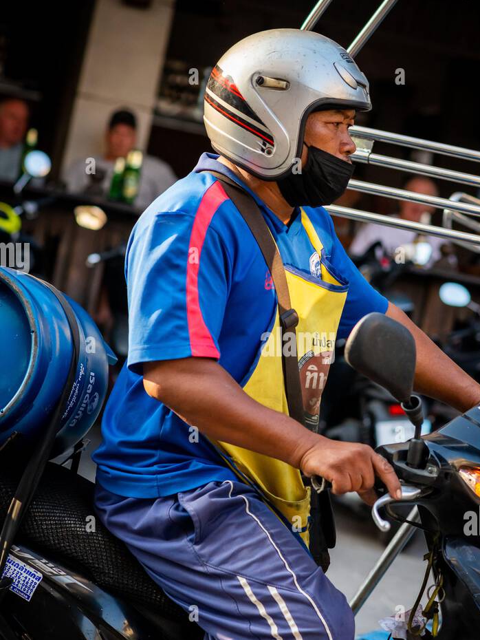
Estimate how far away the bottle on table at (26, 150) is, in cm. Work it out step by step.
Edges: (30, 127), (19, 174)
True span ≈ 37.7 cm
Span in the image = √((30 − 19)² + (174 − 127)²) = 48 px
Focal length ≈ 1050 px
Distance from the camera = focal length × true span / span in the image = 1050 × 37.7 / 48 = 824.7 cm
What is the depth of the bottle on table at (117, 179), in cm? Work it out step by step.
Edges: (119, 158), (114, 201)
True span ≈ 32.0 cm
Span in the image = √((119 − 114)² + (201 − 158)²) = 43 px
Distance from the camera = focal length × true span / span in the image = 1050 × 32.0 / 43 = 781.4 cm
